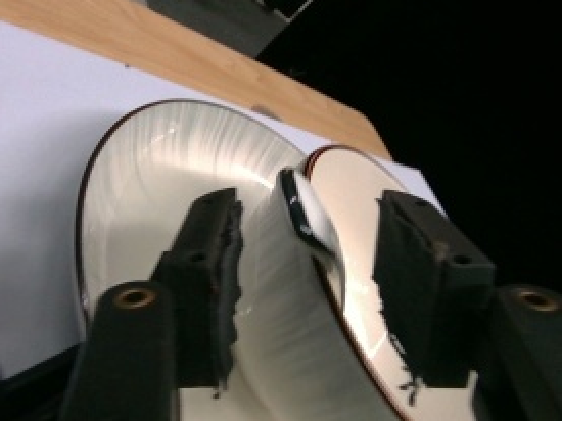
Tell me: the point at (x=1, y=203) or the point at (x=246, y=182), which is nearer the camera?
[A] the point at (x=1, y=203)
[B] the point at (x=246, y=182)

[A] the point at (x=1, y=203)

Distance of the point at (x=328, y=315) relative to the point at (x=1, y=203)?
[A] 28.3 centimeters
[B] 10.6 centimeters
[C] 17.4 centimeters

[B] 10.6 centimeters

I wonder if the point at (x=76, y=19) is further away from the camera than the point at (x=499, y=234).
[A] No
[B] Yes

[A] No

The point at (x=328, y=315) — depth?
[A] 10.6 centimeters
[B] 15.7 centimeters
[C] 7.1 centimeters

[A] 10.6 centimeters

